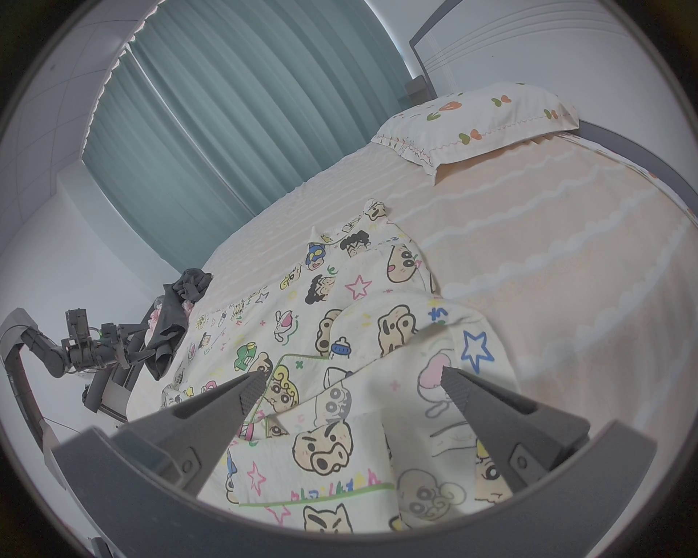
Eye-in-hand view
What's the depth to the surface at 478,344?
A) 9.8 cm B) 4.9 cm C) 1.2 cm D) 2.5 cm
A
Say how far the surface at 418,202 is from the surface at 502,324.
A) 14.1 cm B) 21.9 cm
B
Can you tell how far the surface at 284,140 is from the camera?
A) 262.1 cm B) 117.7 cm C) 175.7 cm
B
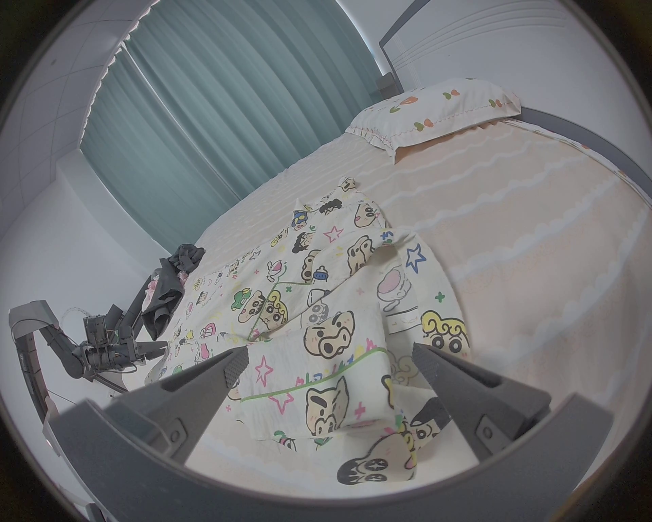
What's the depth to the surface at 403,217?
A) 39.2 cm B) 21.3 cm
B
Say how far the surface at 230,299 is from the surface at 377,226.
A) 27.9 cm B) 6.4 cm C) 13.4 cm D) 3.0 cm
A
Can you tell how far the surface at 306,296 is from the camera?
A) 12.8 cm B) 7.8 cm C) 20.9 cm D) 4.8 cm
C
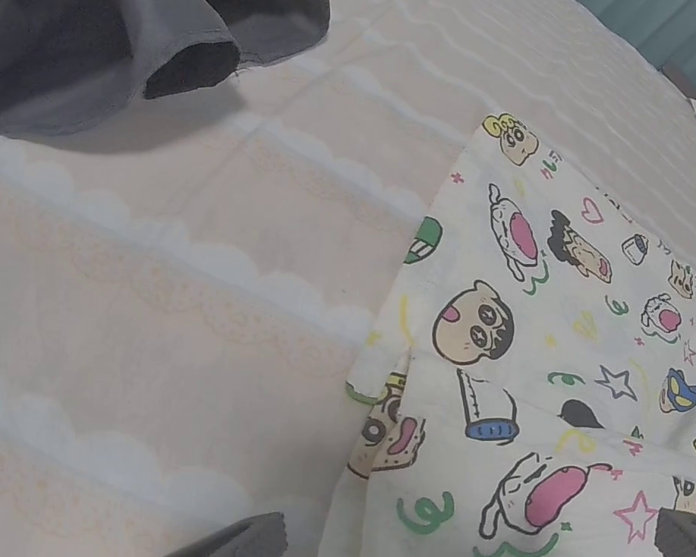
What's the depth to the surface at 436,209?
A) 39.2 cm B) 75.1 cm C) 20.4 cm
C
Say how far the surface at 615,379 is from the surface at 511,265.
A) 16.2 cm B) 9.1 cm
B
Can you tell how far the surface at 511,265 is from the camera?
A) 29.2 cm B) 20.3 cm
B
